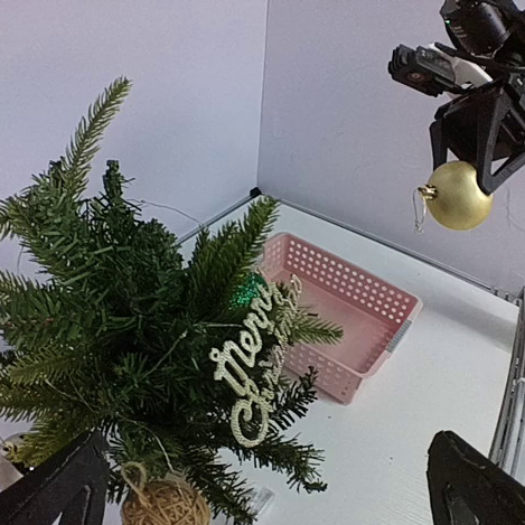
**If I tell you to grab whichever is farther left in the image, which do you take, the twine ball at (x=165, y=508) or the matte gold ball at (x=456, y=200)?**
the twine ball

**From the camera's view, which side of the twine ball at (x=165, y=508) faces away from the matte gold ball at (x=456, y=200), right or left, so a sideways reach there won't hit the matte gold ball at (x=456, y=200)?**
left

**Which would a tape measure from the camera show a smaller reading for, the twine ball at (x=165, y=508) or the matte gold ball at (x=456, y=200)?**
the twine ball

